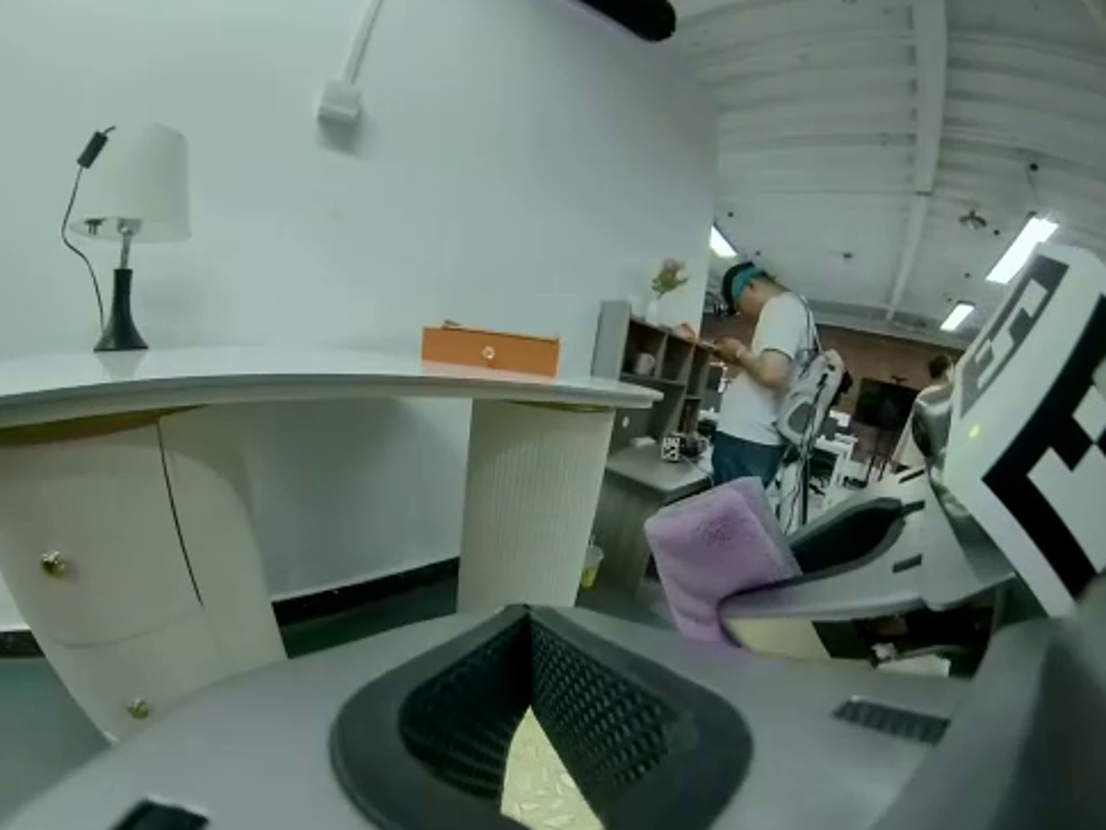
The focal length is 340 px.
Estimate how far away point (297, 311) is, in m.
0.673
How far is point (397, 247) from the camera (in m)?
0.772
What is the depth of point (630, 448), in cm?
158.3
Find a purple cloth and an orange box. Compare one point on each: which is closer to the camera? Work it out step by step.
Purple cloth: at (717, 543), depth ≈ 13.4 cm
Orange box: at (443, 345), depth ≈ 57.2 cm
Depths: 13.4 < 57.2
Closer to the camera: purple cloth
